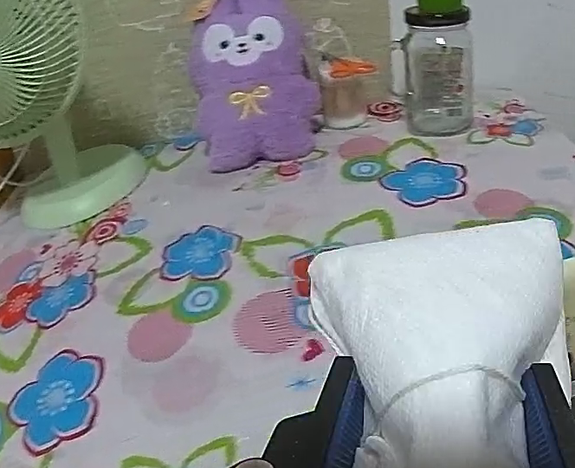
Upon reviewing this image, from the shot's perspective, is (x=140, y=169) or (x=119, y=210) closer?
(x=119, y=210)

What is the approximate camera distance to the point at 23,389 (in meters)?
0.361

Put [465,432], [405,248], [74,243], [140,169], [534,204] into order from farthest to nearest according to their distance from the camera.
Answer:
[140,169] > [74,243] > [534,204] > [405,248] > [465,432]

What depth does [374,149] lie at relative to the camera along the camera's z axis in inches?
22.32

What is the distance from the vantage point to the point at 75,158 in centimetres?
60.2

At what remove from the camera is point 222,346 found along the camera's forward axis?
1.188 feet

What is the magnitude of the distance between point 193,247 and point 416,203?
203mm

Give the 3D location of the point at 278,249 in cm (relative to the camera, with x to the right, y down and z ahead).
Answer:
(-0.8, 1.3, 44.5)

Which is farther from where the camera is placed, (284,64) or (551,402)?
(284,64)

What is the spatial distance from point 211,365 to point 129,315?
10.0cm

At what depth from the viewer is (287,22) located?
579mm

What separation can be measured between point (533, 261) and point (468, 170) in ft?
1.328

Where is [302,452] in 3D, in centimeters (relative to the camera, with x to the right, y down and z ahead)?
(0.1, 3.6, 8.4)

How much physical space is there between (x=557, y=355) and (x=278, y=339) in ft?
0.857

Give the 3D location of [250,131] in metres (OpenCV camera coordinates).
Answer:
(-0.042, -0.108, 0.563)

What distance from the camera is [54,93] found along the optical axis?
476 millimetres

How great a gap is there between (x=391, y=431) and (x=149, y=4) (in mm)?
652

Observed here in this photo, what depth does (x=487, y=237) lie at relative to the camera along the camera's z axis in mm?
120

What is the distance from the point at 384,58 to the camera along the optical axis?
666 millimetres

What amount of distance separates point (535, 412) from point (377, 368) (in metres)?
0.032

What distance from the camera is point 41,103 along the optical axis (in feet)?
1.554

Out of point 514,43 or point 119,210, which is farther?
point 514,43

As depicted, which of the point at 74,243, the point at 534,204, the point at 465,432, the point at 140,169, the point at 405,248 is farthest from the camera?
the point at 140,169
